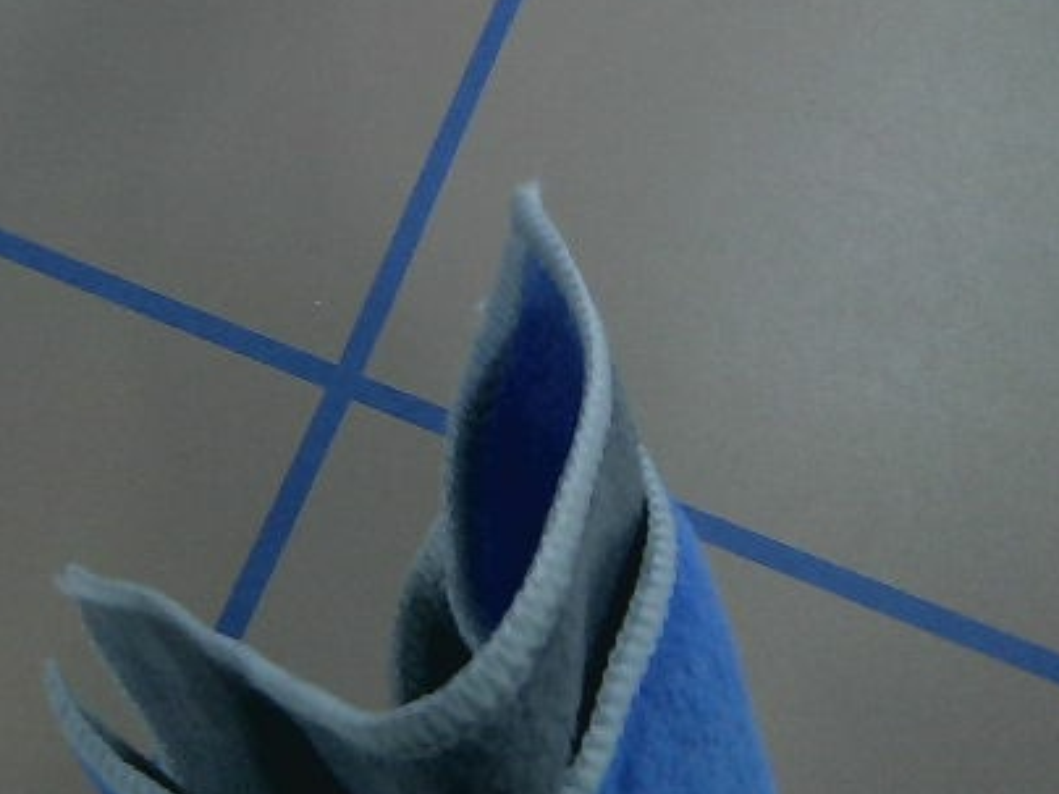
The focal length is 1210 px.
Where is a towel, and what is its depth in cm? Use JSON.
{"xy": [564, 737], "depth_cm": 14.4}
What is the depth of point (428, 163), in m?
0.486
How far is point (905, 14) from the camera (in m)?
0.524
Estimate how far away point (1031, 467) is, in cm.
44.1
